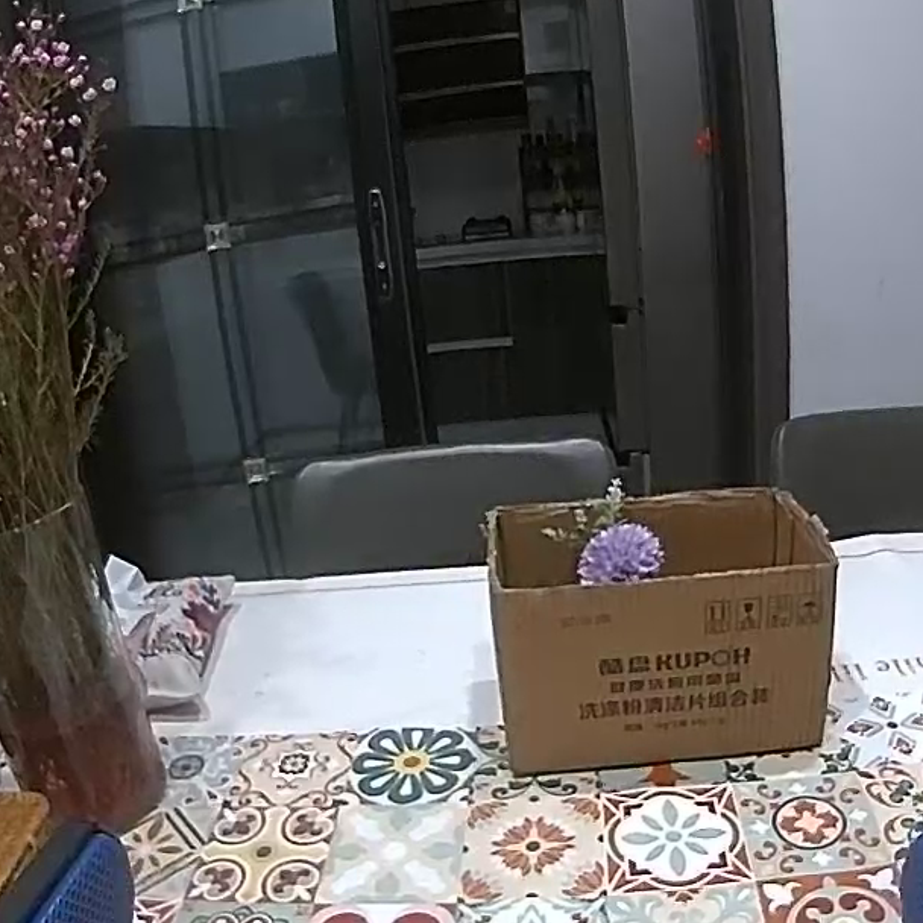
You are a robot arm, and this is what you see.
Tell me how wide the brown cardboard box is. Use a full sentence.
Side to side, the width of the brown cardboard box is about 23.0 centimeters.
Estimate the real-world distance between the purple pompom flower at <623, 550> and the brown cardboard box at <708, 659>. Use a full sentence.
The segment joining the purple pompom flower at <623, 550> and the brown cardboard box at <708, 659> has a length of 9.9 centimeters.
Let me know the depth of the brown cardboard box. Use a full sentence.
Along the camera's viewing axis, the brown cardboard box is 61.9 centimeters out.
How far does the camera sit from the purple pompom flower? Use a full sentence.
The purple pompom flower has a depth from the camera of 65.6 centimeters.
